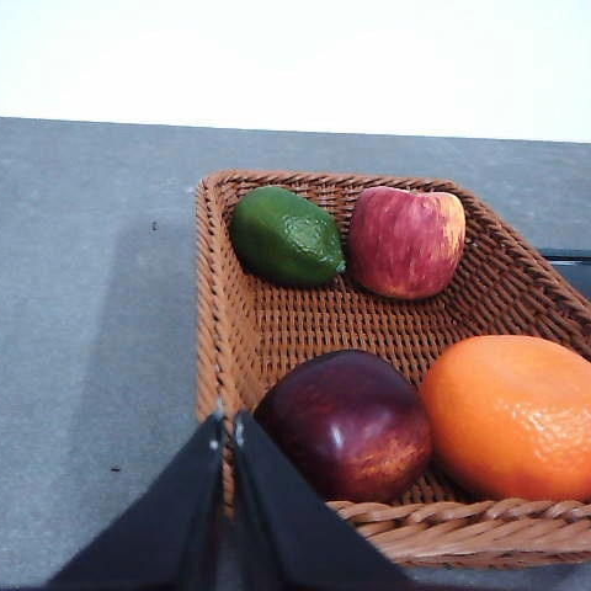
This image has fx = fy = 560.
the green fruit len ... 8.0 centimeters
width across the green fruit ... 5.6 centimeters
the apple located at (405, 243) est. width ... 6.7 centimeters
